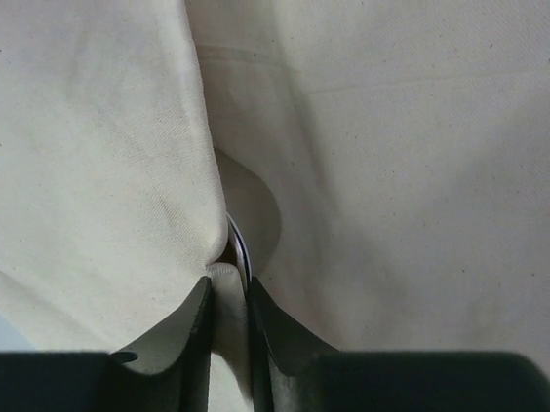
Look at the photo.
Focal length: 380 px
Input: In this image, is the wrap sheet seen at [390, 121] less than 200mm from the tips of the fingers?
Output: Yes
